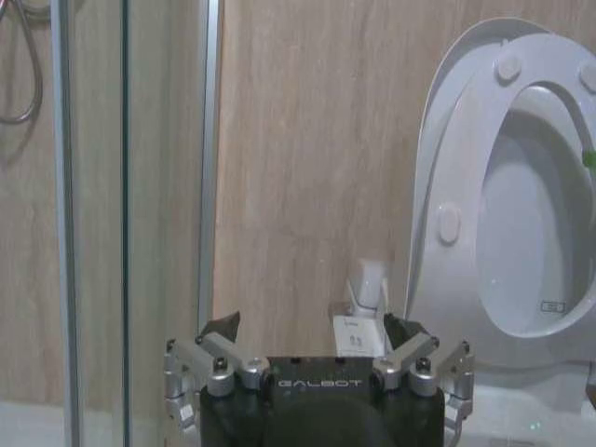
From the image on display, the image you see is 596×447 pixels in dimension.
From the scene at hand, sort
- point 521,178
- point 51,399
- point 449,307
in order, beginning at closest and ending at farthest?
1. point 449,307
2. point 521,178
3. point 51,399

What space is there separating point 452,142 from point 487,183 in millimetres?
115

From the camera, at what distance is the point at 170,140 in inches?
24.91

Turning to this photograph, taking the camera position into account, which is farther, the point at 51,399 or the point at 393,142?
the point at 51,399

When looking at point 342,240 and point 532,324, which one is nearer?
point 532,324

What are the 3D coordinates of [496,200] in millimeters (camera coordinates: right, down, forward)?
(314, -26, 475)

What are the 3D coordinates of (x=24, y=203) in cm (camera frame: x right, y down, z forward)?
(-73.5, -3.8, 80.8)

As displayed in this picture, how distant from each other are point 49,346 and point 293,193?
0.785m

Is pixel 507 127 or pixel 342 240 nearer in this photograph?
pixel 507 127

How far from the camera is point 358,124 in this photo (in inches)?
27.37

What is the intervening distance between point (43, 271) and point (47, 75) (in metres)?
0.392

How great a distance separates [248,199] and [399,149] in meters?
0.370

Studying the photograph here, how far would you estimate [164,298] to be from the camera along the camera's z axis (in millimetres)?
677

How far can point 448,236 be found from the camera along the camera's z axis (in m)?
0.388

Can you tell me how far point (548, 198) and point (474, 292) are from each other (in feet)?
0.746

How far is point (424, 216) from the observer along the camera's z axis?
39.7cm

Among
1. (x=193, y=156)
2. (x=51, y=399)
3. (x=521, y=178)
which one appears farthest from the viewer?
(x=51, y=399)

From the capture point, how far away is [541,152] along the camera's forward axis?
0.483 meters

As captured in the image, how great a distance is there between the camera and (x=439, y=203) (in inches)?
15.43

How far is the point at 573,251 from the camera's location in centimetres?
48.0

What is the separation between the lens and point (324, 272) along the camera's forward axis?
0.755m

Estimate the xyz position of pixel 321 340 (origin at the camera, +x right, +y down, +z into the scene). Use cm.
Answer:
(5.7, 22.6, 77.5)

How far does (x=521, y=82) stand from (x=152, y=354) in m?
0.780
